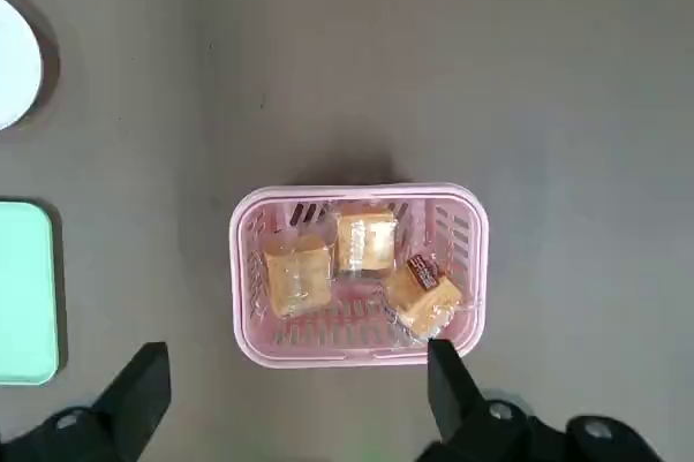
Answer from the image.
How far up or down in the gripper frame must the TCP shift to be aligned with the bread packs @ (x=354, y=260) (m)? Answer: Down: 0.08 meters.
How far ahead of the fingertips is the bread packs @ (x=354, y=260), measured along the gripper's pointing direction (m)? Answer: Approx. 0.37 meters.
